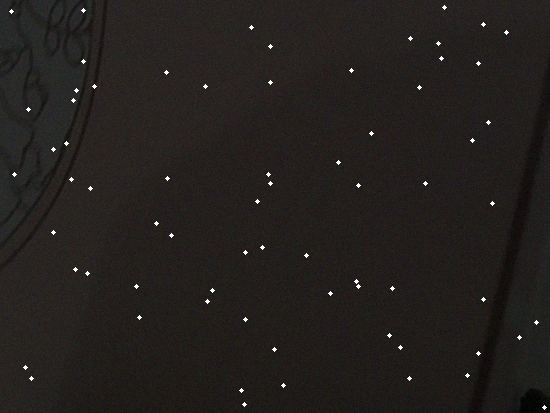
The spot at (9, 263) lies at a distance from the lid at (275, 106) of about 0.051 metres.
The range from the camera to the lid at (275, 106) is 0.095 metres.
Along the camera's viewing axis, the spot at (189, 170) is 0.099 metres out.
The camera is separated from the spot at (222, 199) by 0.098 metres.
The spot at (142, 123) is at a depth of 0.101 metres.
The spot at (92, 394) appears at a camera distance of 0.103 metres.
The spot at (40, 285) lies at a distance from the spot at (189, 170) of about 0.032 metres.
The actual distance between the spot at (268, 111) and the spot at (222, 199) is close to 0.014 metres.
